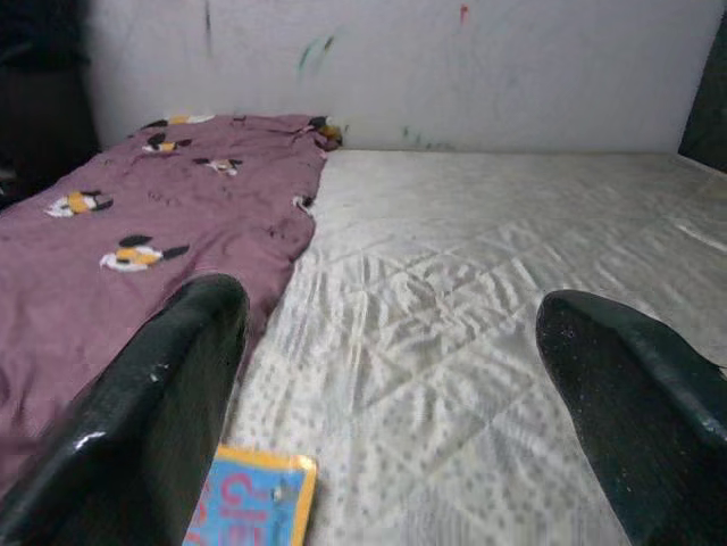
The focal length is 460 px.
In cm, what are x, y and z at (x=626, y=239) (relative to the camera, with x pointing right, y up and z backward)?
(48.4, 6.4, -85.7)

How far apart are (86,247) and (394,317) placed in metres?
0.531

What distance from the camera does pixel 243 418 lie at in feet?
1.521

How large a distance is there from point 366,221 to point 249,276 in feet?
1.023

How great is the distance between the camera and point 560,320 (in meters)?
0.094

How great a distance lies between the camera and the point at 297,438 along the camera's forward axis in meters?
0.442

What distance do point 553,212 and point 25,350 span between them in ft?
3.015

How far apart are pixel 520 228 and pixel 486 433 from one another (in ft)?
1.766

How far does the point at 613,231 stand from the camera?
0.888 m

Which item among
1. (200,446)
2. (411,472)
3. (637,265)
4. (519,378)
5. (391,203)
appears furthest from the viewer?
(391,203)

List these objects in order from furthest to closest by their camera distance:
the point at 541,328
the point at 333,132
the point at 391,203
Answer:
the point at 333,132 → the point at 391,203 → the point at 541,328

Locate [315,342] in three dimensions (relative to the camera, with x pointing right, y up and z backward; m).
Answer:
(-0.062, -0.085, -0.571)

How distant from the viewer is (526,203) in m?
1.013

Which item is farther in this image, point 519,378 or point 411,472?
point 519,378

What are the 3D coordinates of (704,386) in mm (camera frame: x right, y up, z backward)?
(45, -15, -61)

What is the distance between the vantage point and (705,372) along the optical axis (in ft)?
0.208

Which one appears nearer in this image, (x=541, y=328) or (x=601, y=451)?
(x=601, y=451)

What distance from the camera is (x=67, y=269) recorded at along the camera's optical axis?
27.49 inches

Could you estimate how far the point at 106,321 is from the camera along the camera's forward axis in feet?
1.859

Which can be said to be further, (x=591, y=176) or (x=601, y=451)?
(x=591, y=176)

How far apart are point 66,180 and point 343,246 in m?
0.688

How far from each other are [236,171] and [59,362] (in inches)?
27.84

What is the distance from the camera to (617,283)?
709 millimetres
